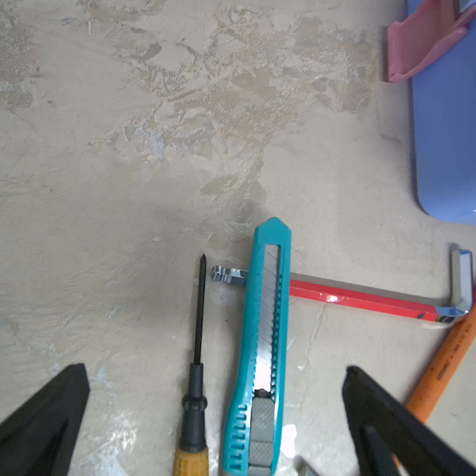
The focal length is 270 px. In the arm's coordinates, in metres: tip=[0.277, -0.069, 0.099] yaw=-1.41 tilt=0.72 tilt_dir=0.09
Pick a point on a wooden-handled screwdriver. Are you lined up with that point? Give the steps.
Wooden-handled screwdriver: at (197, 329)
Going straight down, the gripper lands at: (202, 347)
Gap right in the image ≈ -0.003 m
Gap up in the image ≈ 0.011 m
Image right, in the arm's axes = (cos(yaw), sin(yaw)) = (cos(-1.41), sin(-1.41)) = (0.160, -0.987)
Image up, in the arm's axes = (-sin(yaw), cos(yaw)) = (0.987, 0.160)
Move = gap right × image right + gap up × image up = -0.003 × (0.160, -0.987) + 0.011 × (0.987, 0.160) = (0.010, 0.005) m
Target = tip + move = (0.277, -0.069) + (0.010, 0.005) = (0.287, -0.064) m
Distance to move = √(0.010² + 0.005²) = 0.011 m
Lined up (within 0.02 m)? 0.011 < 0.02, so yes
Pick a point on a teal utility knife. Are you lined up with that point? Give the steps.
Teal utility knife: at (262, 350)
Going straight down, the gripper lands at: (202, 347)
Gap right in the image ≈ 0.036 m
Gap up in the image ≈ 0.000 m
Image right, in the arm's axes = (cos(yaw), sin(yaw)) = (cos(-1.41), sin(-1.41)) = (0.160, -0.987)
Image up, in the arm's axes = (-sin(yaw), cos(yaw)) = (0.987, 0.160)
Move = gap right × image right + gap up × image up = 0.036 × (0.160, -0.987) + 0.000 × (0.987, 0.160) = (0.006, -0.036) m
Target = tip + move = (0.277, -0.069) + (0.006, -0.036) = (0.283, -0.105) m
Distance to move = √(0.006² + (-0.036)²) = 0.036 m
Lined up (within 0.02 m)? 0.036 ≥ 0.02, so no
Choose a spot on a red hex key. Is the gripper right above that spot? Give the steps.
Red hex key: at (361, 296)
Going straight down, the gripper lands at: (202, 347)
Gap right in the image ≈ 0.108 m
Gap up in the image ≈ 0.029 m
Image right, in the arm's axes = (cos(yaw), sin(yaw)) = (cos(-1.41), sin(-1.41)) = (0.160, -0.987)
Image up, in the arm's axes = (-sin(yaw), cos(yaw)) = (0.987, 0.160)
Move = gap right × image right + gap up × image up = 0.108 × (0.160, -0.987) + 0.029 × (0.987, 0.160) = (0.046, -0.102) m
Target = tip + move = (0.277, -0.069) + (0.046, -0.102) = (0.323, -0.171) m
Distance to move = √(0.046² + (-0.102)²) = 0.112 m
Lined up (within 0.02 m)? 0.112 ≥ 0.02, so no
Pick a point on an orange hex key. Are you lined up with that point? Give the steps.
Orange hex key: at (457, 342)
Going straight down, the gripper lands at: (202, 347)
Gap right in the image ≈ 0.170 m
Gap up in the image ≈ 0.002 m
Image right, in the arm's axes = (cos(yaw), sin(yaw)) = (cos(-1.41), sin(-1.41)) = (0.160, -0.987)
Image up, in the arm's axes = (-sin(yaw), cos(yaw)) = (0.987, 0.160)
Move = gap right × image right + gap up × image up = 0.170 × (0.160, -0.987) + 0.002 × (0.987, 0.160) = (0.029, -0.167) m
Target = tip + move = (0.277, -0.069) + (0.029, -0.167) = (0.306, -0.236) m
Distance to move = √(0.029² + (-0.167)²) = 0.169 m
Lined up (within 0.02 m)? 0.169 ≥ 0.02, so no
